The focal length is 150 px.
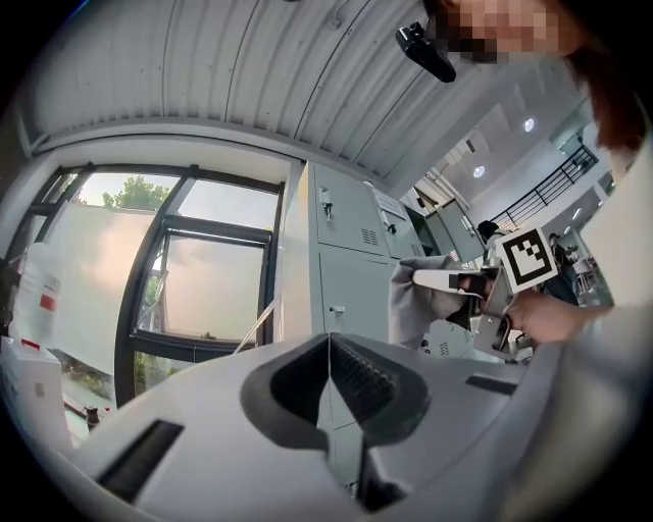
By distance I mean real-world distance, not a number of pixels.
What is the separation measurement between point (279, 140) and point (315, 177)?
1.18 m

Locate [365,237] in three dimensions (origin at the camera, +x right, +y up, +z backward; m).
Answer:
(0.130, 0.081, -0.540)

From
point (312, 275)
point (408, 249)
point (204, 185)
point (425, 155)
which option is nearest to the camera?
point (312, 275)

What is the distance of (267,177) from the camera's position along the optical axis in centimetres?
146.5

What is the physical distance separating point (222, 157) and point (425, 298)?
6.058 feet

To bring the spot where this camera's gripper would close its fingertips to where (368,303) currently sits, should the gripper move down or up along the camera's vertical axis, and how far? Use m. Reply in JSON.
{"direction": "down", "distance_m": 0.068}

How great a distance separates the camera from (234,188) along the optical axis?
53.90 inches

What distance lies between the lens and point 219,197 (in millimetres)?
1253

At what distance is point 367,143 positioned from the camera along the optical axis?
152.2cm

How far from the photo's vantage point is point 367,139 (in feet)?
4.84

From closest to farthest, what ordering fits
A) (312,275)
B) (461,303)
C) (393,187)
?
(461,303)
(312,275)
(393,187)

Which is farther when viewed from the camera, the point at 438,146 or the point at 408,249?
the point at 438,146

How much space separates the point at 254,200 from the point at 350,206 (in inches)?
49.00

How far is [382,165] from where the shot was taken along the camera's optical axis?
1.81 meters

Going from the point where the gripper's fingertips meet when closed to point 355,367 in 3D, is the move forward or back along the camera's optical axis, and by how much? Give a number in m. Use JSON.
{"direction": "back", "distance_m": 0.035}

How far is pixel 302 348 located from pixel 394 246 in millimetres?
598

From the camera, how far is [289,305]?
51.4cm

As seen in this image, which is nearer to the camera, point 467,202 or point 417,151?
point 417,151

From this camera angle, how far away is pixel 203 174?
3.956ft

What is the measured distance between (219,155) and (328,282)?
167.4cm

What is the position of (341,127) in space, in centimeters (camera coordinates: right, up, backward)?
(12.5, 140.7, -134.3)

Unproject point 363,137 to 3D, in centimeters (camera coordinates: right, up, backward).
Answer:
(38.6, 138.8, -144.9)

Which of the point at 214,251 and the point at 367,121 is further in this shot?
the point at 367,121

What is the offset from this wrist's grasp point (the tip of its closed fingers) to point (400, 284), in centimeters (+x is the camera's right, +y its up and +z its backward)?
(10.8, 1.2, -12.7)

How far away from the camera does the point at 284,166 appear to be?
4.536 ft

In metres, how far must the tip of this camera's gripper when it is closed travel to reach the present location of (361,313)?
0.30

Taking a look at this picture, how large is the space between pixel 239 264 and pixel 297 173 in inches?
38.32
